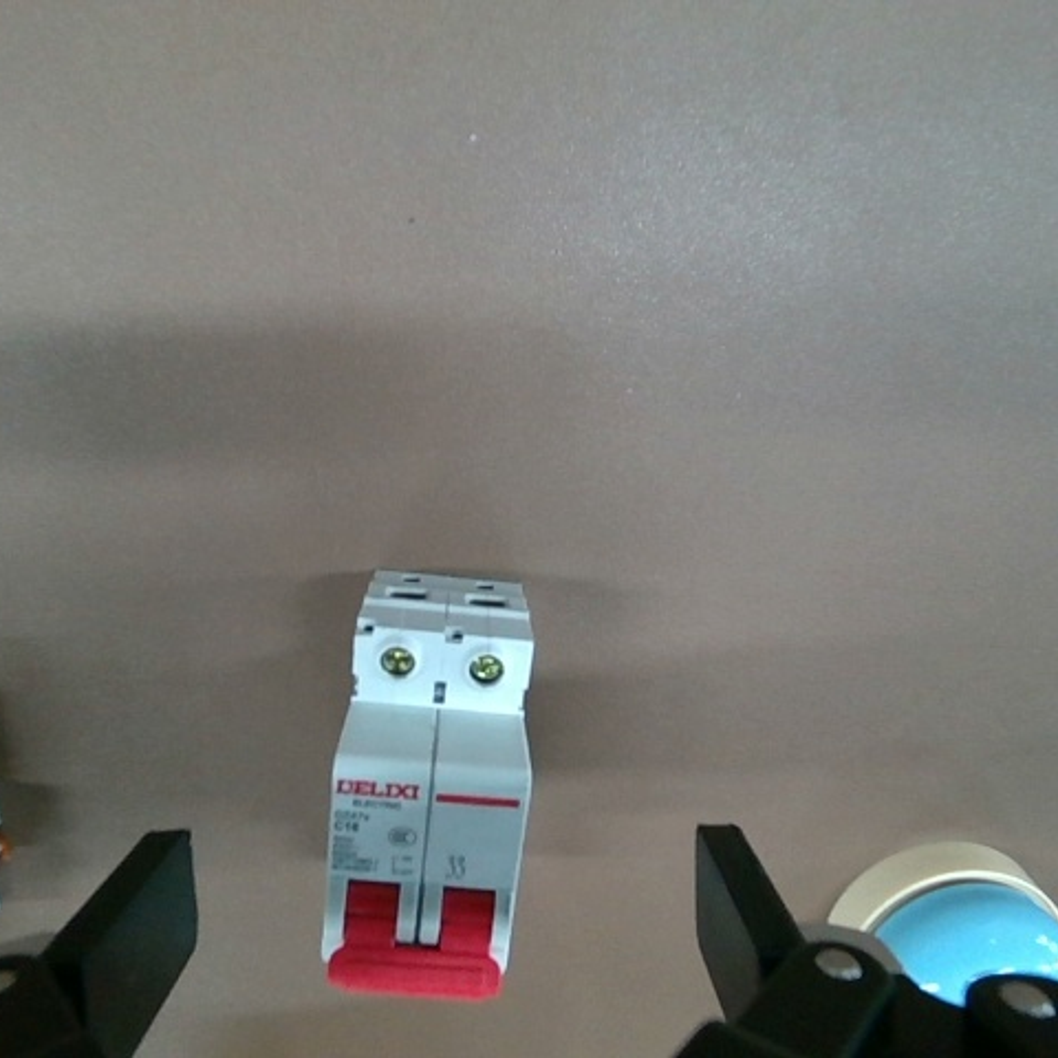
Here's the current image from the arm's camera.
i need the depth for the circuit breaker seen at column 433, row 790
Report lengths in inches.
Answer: 6.1 in.
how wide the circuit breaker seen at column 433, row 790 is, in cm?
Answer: 3.6 cm.
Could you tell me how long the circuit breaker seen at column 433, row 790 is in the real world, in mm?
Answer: 88 mm.
